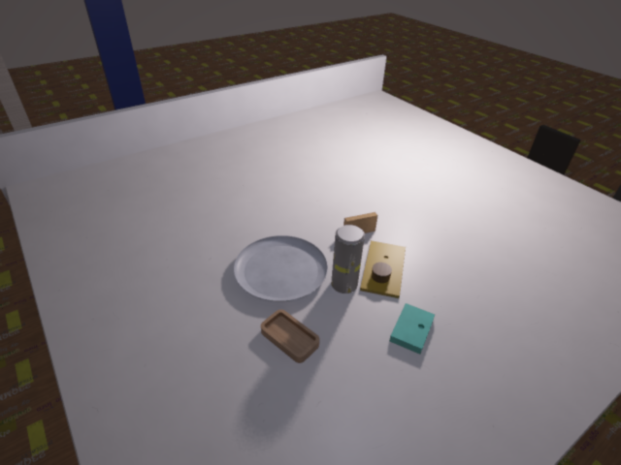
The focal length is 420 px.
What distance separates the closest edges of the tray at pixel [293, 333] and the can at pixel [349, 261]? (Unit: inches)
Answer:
4.3 inches.
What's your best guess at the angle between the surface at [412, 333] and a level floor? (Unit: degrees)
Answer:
0°.
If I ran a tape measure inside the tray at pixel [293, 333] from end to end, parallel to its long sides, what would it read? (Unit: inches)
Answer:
3.4 inches.
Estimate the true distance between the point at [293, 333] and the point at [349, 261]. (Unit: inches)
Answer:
6.4 inches.
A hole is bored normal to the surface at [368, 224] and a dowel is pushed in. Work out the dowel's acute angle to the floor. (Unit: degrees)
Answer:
0°.
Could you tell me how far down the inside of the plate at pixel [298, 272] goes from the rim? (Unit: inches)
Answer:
0.5 inches.
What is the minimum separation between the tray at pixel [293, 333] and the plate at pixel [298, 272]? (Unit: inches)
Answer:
0.8 inches.
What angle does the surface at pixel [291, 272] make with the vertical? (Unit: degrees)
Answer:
90°.
